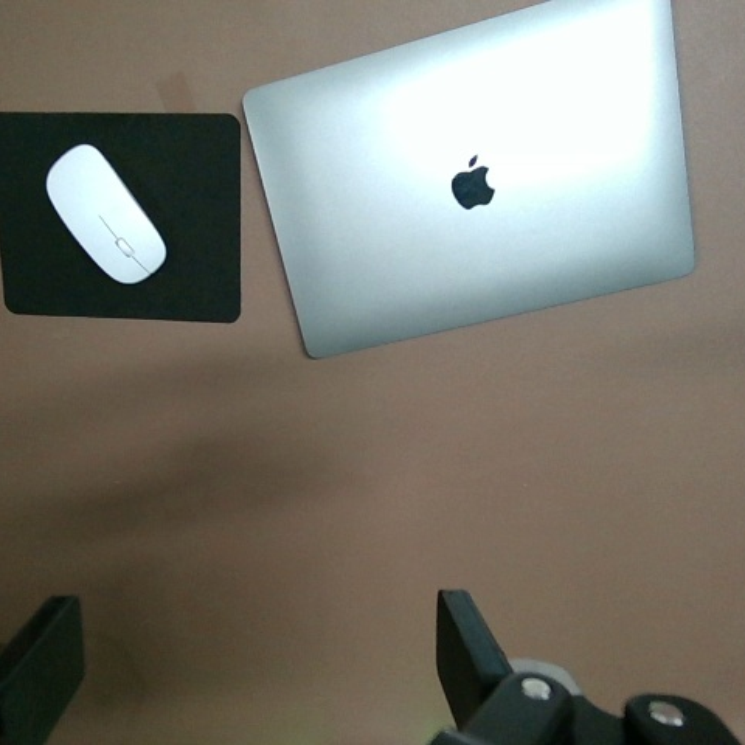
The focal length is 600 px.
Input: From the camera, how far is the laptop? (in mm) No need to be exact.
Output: 448 mm
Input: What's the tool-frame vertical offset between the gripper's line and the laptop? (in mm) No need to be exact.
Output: 192 mm up
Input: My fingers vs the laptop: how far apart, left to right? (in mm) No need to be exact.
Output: 144 mm to the right
